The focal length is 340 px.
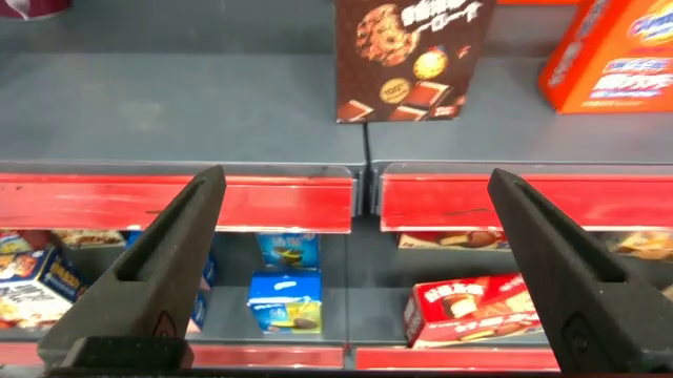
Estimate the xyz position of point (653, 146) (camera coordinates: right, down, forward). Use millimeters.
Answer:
(216, -28, 231)

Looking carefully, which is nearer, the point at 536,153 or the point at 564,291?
the point at 564,291

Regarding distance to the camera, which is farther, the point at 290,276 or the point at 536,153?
the point at 290,276

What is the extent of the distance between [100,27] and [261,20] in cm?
16.4

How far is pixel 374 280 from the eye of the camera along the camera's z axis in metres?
0.61

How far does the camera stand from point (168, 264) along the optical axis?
0.264 ft

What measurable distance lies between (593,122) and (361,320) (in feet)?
1.47

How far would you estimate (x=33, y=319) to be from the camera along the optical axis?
51.8cm

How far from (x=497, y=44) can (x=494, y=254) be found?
43.1 cm

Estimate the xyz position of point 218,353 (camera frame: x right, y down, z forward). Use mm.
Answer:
(-187, 266, 548)

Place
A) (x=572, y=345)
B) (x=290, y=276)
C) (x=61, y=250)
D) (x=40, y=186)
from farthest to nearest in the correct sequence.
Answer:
(x=61, y=250) → (x=290, y=276) → (x=40, y=186) → (x=572, y=345)

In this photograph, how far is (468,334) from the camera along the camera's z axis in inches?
20.01

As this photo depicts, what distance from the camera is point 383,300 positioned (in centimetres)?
59.2

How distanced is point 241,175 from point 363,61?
10.7 cm

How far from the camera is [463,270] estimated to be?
619 millimetres

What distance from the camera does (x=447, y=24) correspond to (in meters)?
0.20

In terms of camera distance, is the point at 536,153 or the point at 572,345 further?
the point at 536,153

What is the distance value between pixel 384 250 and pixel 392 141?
437 mm

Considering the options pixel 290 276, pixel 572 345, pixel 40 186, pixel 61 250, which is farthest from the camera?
pixel 61 250

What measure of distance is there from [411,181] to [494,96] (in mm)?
114

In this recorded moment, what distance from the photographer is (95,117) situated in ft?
0.85

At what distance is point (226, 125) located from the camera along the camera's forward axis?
25.2 centimetres

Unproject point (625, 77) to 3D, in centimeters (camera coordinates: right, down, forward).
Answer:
(19.8, -7.6, 23.2)
